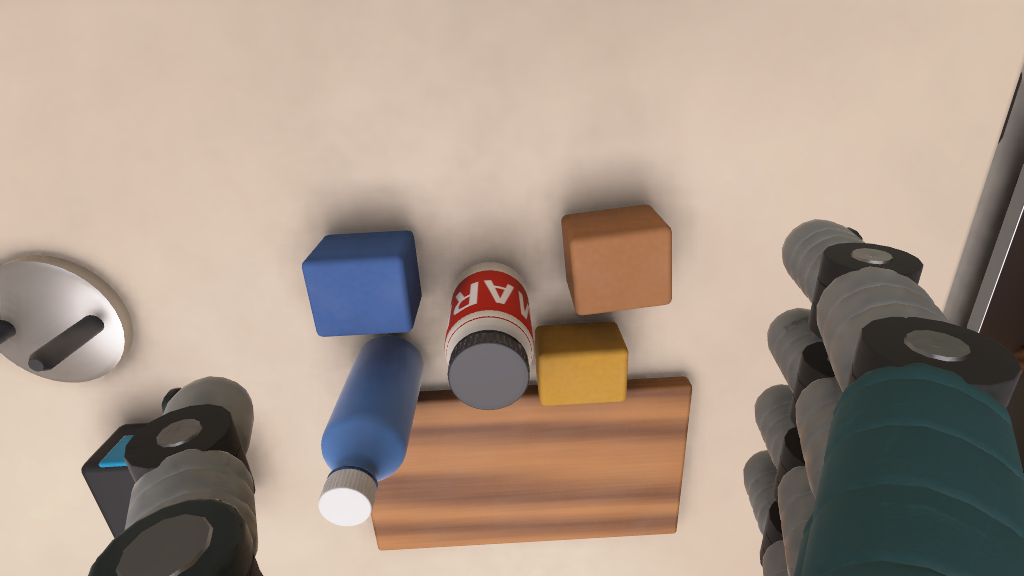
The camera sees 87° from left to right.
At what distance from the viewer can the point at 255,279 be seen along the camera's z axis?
435 mm

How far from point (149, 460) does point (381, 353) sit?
323 millimetres

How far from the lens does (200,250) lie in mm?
424

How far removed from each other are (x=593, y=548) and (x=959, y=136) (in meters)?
0.490

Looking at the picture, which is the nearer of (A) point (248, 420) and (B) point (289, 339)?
(A) point (248, 420)

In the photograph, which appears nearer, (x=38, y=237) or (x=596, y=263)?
(x=596, y=263)

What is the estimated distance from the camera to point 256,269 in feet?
1.416

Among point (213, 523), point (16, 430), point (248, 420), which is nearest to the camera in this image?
point (213, 523)

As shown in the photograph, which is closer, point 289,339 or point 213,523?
point 213,523

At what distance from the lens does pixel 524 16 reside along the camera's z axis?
0.361m

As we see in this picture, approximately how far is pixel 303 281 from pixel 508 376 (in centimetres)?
20.2

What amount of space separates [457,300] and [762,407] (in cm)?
27.0

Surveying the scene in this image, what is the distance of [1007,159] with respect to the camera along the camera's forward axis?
1248mm

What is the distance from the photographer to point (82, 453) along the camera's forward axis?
504 mm

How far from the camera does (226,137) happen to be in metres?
0.388

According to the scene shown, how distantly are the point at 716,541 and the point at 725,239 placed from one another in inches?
13.47

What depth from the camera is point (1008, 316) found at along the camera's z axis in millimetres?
1264

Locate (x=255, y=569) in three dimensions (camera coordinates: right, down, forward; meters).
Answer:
(-0.045, 0.049, 0.095)

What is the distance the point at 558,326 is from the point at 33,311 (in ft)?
1.358

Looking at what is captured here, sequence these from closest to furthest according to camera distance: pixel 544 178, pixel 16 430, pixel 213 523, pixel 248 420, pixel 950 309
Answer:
1. pixel 213 523
2. pixel 248 420
3. pixel 544 178
4. pixel 16 430
5. pixel 950 309

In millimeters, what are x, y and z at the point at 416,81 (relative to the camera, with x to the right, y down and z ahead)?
(-66, -143, 376)

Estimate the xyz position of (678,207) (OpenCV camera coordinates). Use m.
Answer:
(0.128, -0.062, 0.420)

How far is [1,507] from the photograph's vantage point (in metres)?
0.528
